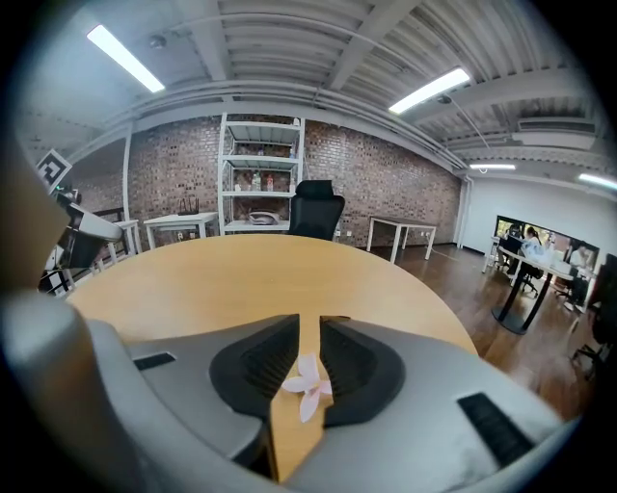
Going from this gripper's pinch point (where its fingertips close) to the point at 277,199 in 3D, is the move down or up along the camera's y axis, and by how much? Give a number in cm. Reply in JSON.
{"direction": "up", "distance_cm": 74.9}

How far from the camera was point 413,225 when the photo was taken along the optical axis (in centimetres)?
207.9

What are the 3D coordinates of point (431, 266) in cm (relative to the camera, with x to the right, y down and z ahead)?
(218.6, 40.1, 216.6)

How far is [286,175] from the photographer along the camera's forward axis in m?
2.13

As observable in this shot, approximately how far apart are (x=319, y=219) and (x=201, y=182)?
6.613 feet

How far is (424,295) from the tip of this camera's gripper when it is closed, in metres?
0.33

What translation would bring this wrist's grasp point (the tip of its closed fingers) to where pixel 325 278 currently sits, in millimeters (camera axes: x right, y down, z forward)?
(47, 38, 267)

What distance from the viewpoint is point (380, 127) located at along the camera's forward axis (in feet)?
7.26

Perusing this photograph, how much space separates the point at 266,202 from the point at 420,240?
3.82 metres

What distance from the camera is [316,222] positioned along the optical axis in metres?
1.19

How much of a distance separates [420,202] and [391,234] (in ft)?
3.94

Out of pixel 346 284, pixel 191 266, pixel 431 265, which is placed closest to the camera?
pixel 346 284

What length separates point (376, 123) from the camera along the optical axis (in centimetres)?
217.4

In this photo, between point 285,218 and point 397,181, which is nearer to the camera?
point 285,218

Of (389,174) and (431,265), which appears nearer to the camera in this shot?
(431,265)

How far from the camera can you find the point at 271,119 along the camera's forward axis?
1825mm

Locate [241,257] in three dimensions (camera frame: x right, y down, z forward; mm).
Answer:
(-238, 47, 478)

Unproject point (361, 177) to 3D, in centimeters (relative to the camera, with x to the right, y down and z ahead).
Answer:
(93.5, -121.8, 245.6)

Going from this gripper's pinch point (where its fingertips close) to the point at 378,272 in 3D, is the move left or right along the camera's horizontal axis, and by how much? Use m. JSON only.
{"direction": "right", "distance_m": 0.204}

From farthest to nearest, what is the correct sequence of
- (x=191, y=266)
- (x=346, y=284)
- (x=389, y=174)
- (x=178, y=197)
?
(x=389, y=174)
(x=178, y=197)
(x=191, y=266)
(x=346, y=284)

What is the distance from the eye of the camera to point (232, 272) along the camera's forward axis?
39.2 cm

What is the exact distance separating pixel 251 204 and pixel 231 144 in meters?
0.99

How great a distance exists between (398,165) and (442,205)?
2.12m

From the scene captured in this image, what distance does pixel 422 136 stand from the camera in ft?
6.67

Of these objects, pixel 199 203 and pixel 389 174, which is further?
pixel 389 174

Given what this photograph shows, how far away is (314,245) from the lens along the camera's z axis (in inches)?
24.51

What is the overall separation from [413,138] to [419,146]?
1.533 feet
